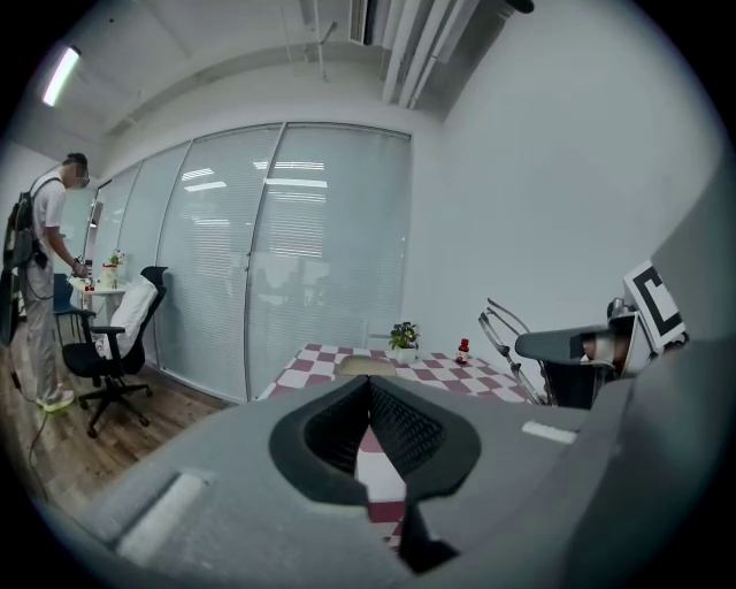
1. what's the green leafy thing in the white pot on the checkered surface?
a potted plant
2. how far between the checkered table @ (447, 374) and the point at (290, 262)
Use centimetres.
roughly 109.6 centimetres
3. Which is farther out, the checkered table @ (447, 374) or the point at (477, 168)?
the point at (477, 168)
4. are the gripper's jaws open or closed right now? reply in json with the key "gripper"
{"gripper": "closed"}
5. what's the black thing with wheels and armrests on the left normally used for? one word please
sitting
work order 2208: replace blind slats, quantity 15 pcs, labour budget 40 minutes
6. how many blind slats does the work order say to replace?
15 pcs
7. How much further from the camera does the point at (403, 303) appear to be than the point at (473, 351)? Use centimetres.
roughly 40.6 centimetres
